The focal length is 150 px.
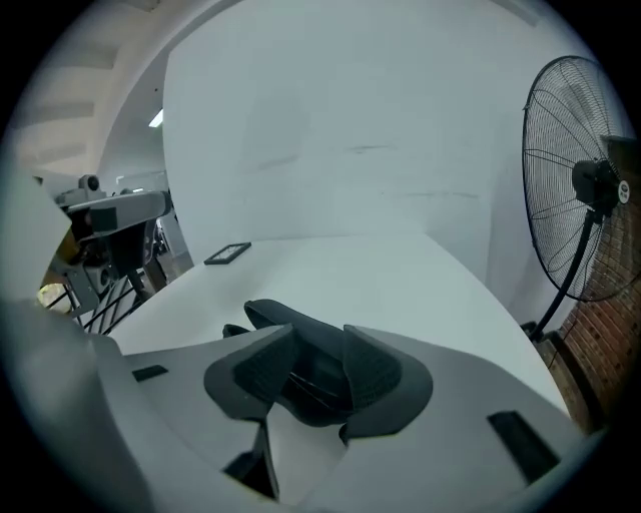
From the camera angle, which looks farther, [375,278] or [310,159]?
[310,159]

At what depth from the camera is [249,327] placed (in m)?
0.214

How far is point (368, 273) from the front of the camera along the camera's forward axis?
310mm

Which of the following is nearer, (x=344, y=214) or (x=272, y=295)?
(x=272, y=295)

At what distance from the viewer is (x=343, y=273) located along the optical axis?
323 mm

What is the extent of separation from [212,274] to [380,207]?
0.559m

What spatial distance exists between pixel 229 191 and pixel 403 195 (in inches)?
25.56

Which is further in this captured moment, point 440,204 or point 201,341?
point 440,204

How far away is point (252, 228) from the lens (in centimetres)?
58.6

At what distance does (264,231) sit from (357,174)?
0.400 meters

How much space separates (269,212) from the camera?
546 mm

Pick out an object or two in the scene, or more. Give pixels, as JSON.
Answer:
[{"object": "case", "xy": [265, 313]}]

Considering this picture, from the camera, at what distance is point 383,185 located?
0.436 meters

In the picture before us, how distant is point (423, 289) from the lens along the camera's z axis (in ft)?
0.771

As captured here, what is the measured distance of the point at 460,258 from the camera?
466 millimetres

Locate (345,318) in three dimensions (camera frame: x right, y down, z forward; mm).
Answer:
(38, 96, 212)

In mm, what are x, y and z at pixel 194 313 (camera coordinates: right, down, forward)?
(-256, 123, 246)

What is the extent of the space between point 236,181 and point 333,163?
0.377m
